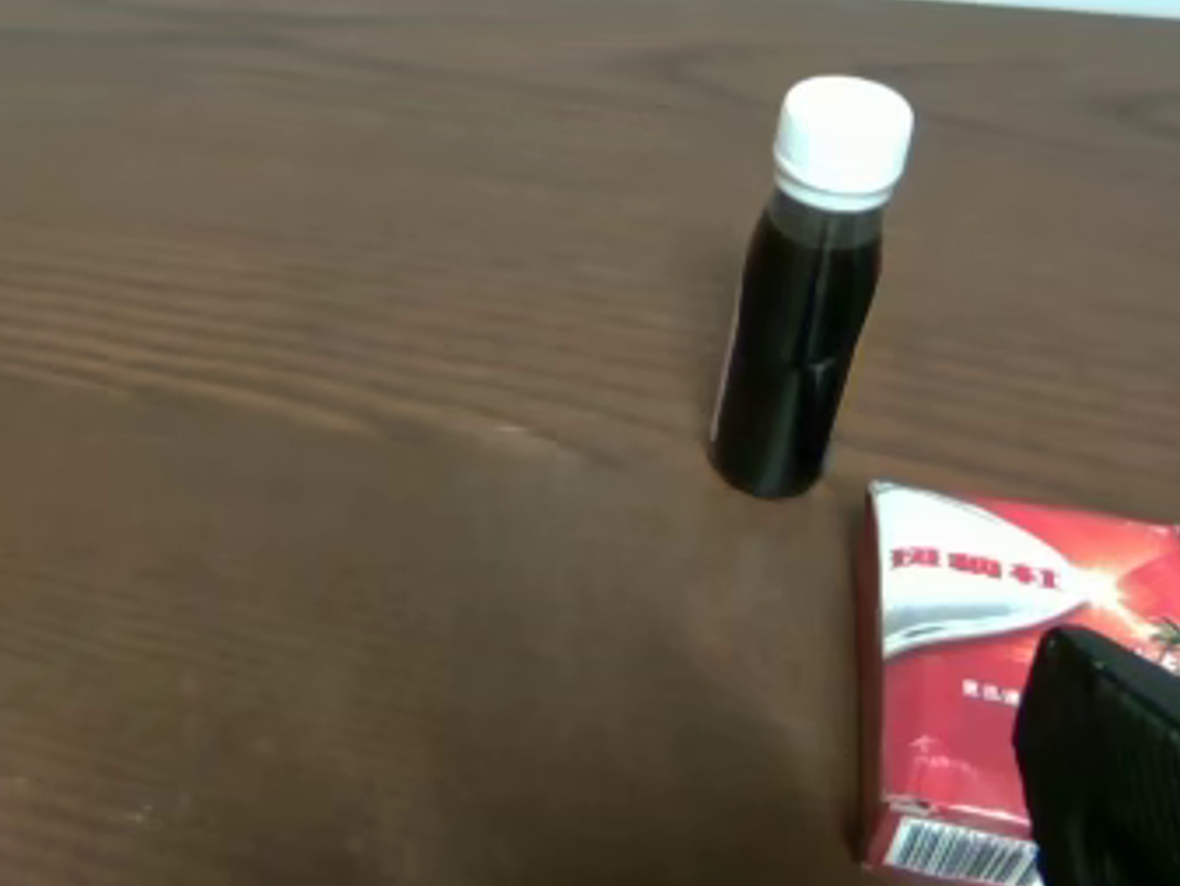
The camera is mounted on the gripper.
### For someone facing the lens head-on, which arm, right or left, could reach the red box at (985, 569) without crossing their body?
left

### Suppose the image is mirrored across its vertical midline. Is the bottle at (845, 117) then left or right of centre?
left

### Suppose a robot must pull the bottle at (845, 117), not push it, so it ends up further off-centre in the image. Which side of the bottle at (845, 117) should the gripper hold, right or left?
right

